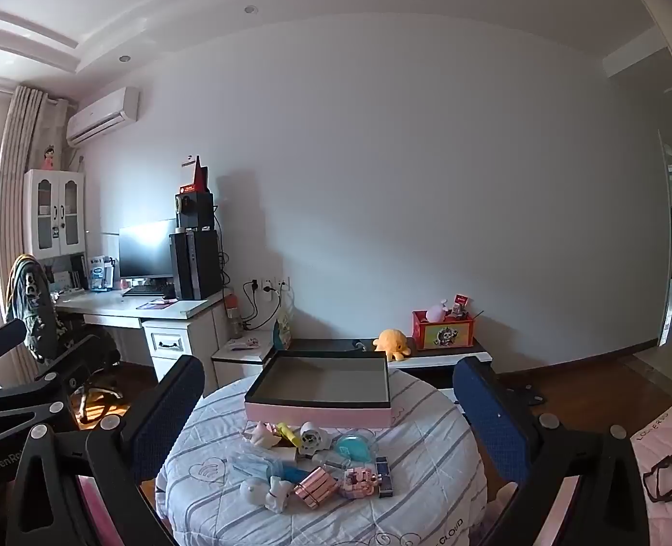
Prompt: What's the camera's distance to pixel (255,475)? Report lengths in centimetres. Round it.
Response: Pixel (255,475) sits about 35 centimetres away.

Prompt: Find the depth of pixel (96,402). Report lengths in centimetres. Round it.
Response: I'd say 146 centimetres.

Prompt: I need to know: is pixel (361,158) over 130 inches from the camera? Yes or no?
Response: no

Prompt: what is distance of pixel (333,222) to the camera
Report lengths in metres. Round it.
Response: Close to 1.70 metres.

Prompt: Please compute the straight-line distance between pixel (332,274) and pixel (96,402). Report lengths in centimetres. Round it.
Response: ~193 centimetres

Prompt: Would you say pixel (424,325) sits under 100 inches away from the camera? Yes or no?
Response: yes

